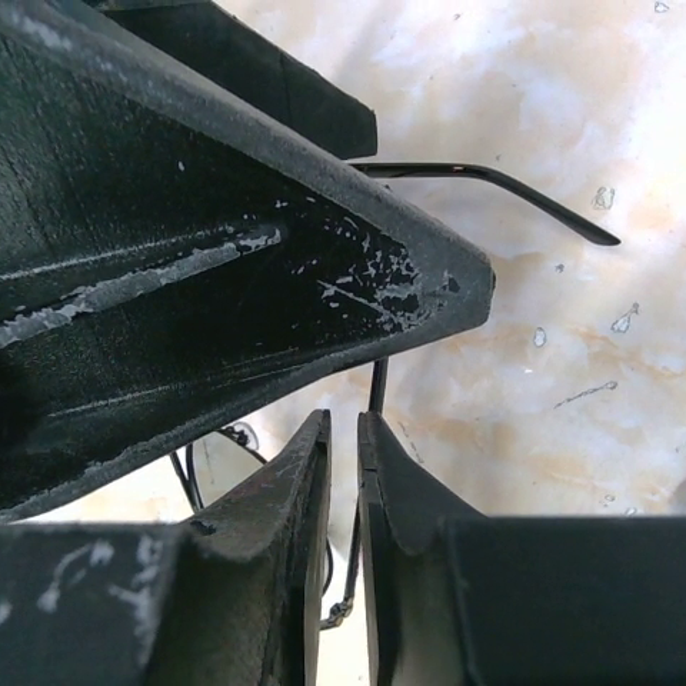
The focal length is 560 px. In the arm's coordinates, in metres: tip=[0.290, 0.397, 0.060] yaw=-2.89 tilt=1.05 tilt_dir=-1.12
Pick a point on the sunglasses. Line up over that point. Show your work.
Sunglasses: at (516, 183)
Where the gripper would land: (344, 423)
Gap right in the picture ≈ 0.045 m
Gap up in the picture ≈ 0.078 m
Picture right, in the arm's axes = (cos(yaw), sin(yaw)) = (cos(-2.89), sin(-2.89)) = (-0.969, -0.249)
Picture up, in the arm's axes = (-sin(yaw), cos(yaw)) = (0.249, -0.969)
Move = gap right × picture right + gap up × picture up = 0.045 × (-0.969, -0.249) + 0.078 × (0.249, -0.969) = (-0.024, -0.087) m
Goal = tip + move = (0.290, 0.397) + (-0.024, -0.087) = (0.266, 0.310) m
Distance to move = √((-0.024)² + (-0.087)²) = 0.090 m
Already lined up (within 0.02 m)? 0.090 ≥ 0.02, so no
